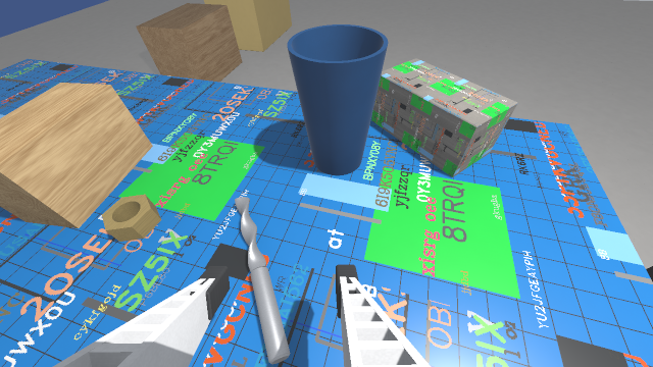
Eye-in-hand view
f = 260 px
Input: Test item: indicate whether the box located at (440, 114) is located left or right of the gripper.
Output: Right.
Input: Shift needed to aim at the cup, excluding any forward motion? Round it.
Output: 0.03 metres right, then 0.09 metres up.
Input: the depth at the nut? Round it.
Output: 0.21 metres.
